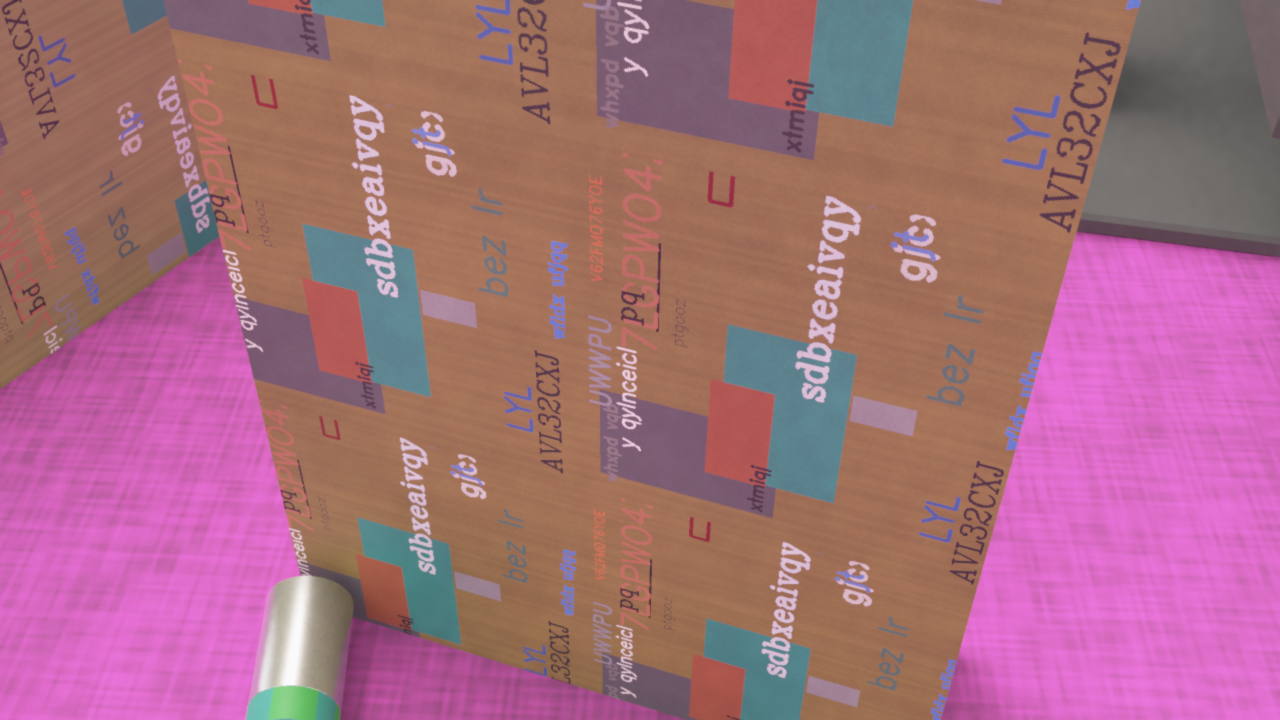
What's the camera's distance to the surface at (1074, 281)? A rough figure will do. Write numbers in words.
twenty-two inches

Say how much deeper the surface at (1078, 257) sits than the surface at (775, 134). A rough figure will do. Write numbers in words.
twelve inches

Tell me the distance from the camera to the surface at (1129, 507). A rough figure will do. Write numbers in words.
nineteen inches

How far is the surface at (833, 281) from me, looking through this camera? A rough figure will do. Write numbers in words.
eleven inches

